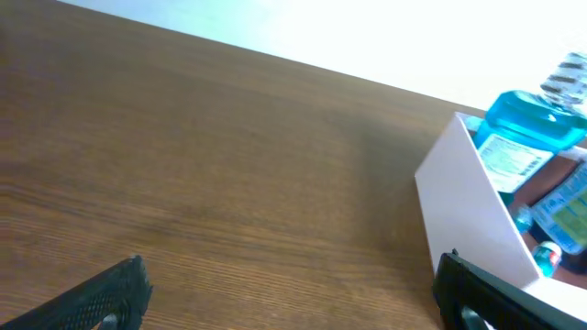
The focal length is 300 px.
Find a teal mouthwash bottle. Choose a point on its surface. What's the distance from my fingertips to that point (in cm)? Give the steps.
Where the fingertips would meet: at (291, 271), depth ≈ 9.5 cm
Teal mouthwash bottle: at (535, 124), depth ≈ 25.7 cm
Forward = object depth - fingertip depth = 25.7 - 9.5 = 16.2 cm
Right of the fingertips ≈ 21.1 cm
Down from the fingertips ≈ -7.0 cm
Total distance = √(forward² + right² + down²) = √(16.2² + 21.1² + (-7.0)²) = 27.5 cm
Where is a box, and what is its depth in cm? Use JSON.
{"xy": [468, 220], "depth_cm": 23.8}
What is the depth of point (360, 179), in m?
0.340
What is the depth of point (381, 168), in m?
0.364
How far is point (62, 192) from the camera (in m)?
0.243
